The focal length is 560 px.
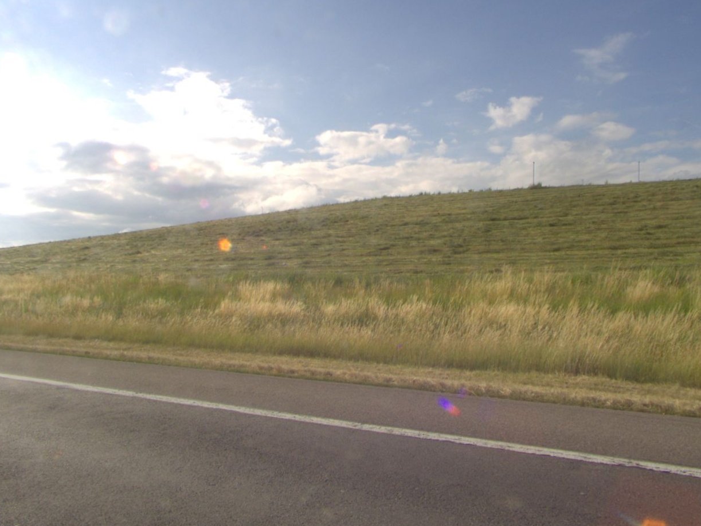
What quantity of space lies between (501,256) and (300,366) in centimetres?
2364

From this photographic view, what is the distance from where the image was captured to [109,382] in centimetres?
958

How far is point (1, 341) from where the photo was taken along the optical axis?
728 inches

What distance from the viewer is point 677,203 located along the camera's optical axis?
48215 mm

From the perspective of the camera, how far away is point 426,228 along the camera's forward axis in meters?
51.4

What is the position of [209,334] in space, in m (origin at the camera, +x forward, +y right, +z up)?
(16.14, -4.12, -2.01)

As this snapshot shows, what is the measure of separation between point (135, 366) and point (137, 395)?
3.66 meters

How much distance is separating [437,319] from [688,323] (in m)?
6.56

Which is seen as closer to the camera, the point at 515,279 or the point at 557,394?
the point at 557,394

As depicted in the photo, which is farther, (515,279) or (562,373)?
(515,279)

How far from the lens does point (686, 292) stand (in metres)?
20.1

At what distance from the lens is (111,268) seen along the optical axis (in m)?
47.6

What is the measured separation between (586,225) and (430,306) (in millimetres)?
26633

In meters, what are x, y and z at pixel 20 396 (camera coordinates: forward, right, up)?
(8.13, -4.94, -1.91)

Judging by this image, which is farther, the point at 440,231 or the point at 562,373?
the point at 440,231

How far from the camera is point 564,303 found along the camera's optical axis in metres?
19.6

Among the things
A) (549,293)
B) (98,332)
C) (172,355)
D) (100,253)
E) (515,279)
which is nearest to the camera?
(172,355)

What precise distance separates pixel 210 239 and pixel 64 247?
2543 centimetres

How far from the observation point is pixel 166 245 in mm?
62235

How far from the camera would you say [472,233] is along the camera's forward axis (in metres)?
43.4

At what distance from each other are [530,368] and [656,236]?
26809mm

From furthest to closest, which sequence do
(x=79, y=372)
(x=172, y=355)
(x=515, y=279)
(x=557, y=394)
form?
(x=515, y=279) > (x=172, y=355) > (x=79, y=372) > (x=557, y=394)

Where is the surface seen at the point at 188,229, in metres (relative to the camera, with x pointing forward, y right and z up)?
(78.43, -22.75, 4.44)
